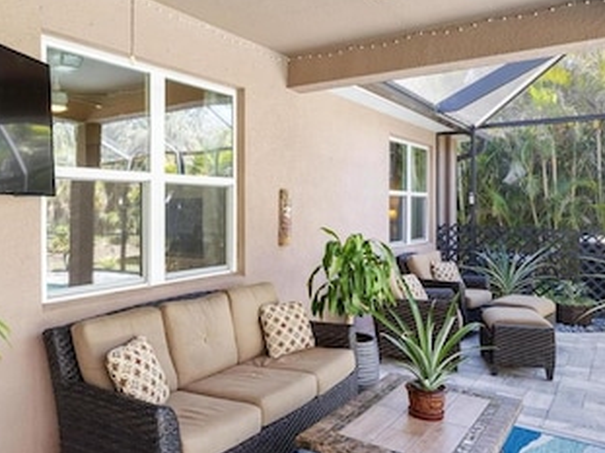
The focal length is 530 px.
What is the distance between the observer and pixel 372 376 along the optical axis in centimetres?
422

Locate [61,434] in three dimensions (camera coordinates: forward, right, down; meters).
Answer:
(2.52, -1.22, 1.04)

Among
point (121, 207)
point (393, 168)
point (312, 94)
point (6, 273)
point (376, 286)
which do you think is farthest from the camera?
point (393, 168)

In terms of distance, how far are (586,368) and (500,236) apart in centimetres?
314

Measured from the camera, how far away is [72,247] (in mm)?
2985

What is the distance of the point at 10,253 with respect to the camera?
2.52m

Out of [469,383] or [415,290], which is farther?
[415,290]

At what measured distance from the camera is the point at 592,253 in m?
7.48

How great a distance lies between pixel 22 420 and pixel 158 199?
1.59 m

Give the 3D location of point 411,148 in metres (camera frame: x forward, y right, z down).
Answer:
(7.81, 1.50, -1.12)

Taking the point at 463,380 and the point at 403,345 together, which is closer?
the point at 403,345

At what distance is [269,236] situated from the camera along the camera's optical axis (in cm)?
453

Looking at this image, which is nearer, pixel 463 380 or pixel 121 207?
pixel 121 207

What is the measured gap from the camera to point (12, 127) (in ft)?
7.51

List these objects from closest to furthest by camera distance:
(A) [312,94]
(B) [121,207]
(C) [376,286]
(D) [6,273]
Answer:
1. (D) [6,273]
2. (B) [121,207]
3. (C) [376,286]
4. (A) [312,94]

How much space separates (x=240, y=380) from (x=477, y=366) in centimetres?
280

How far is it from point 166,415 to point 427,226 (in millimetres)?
6647

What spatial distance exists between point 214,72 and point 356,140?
8.46ft

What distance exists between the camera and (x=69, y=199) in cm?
295

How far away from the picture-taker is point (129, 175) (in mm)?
3332

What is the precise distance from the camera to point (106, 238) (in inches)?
127

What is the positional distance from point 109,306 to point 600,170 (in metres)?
8.71

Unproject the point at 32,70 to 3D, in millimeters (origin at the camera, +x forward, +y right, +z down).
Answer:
(2387, -1310, -751)
